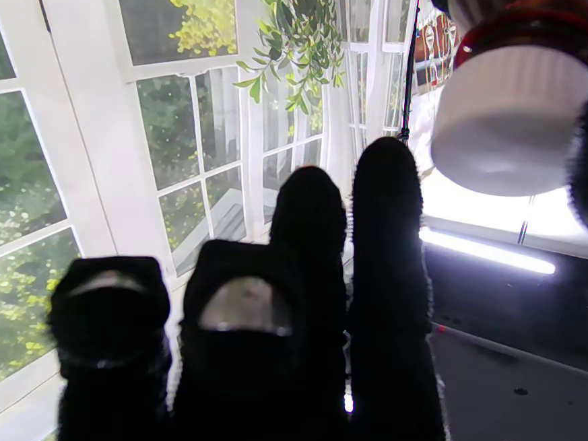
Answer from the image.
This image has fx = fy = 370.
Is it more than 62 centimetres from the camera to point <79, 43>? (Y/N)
N

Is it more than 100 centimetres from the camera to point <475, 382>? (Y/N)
Y

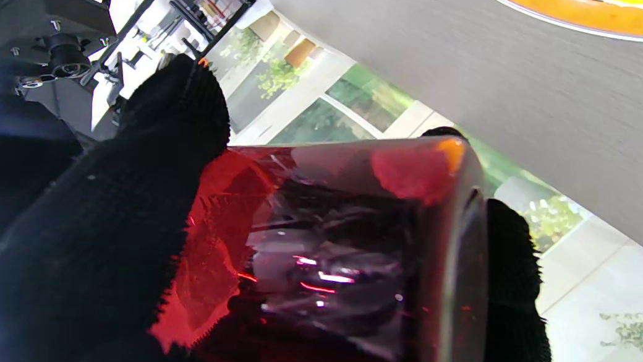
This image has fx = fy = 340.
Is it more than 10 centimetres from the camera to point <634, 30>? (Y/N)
Y

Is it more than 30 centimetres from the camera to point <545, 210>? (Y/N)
Y

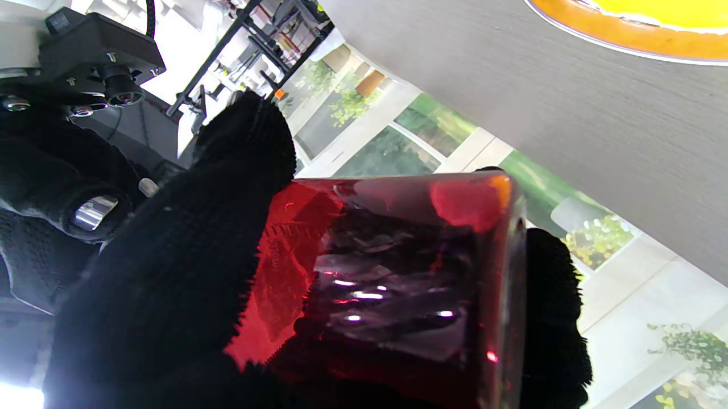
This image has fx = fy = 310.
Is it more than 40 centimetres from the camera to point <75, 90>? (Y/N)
N

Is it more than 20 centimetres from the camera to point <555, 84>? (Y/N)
Y

